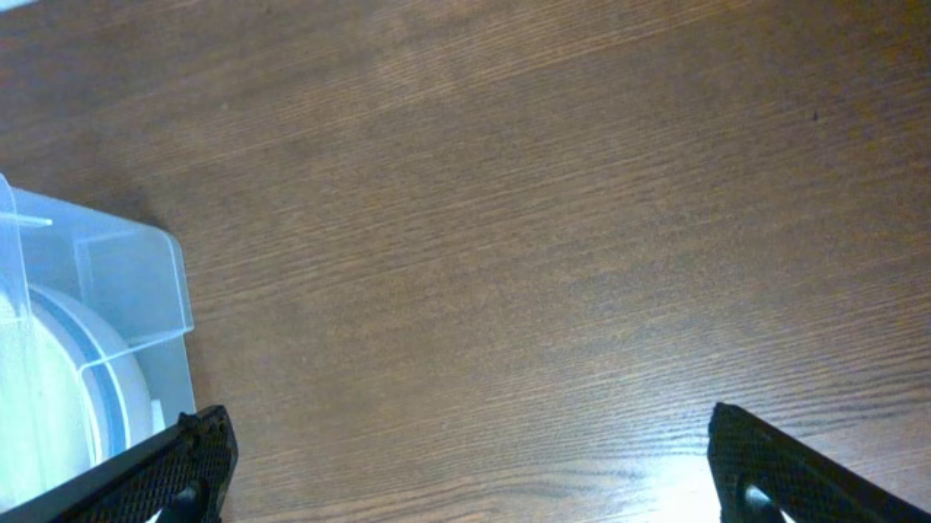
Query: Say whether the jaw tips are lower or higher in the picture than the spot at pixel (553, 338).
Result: lower
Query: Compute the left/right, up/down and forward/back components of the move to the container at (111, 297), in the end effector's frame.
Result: 9.7 in to the left, 3.5 in down, 8.3 in forward
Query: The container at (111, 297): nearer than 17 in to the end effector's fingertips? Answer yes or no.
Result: yes
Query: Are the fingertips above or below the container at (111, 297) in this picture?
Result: below
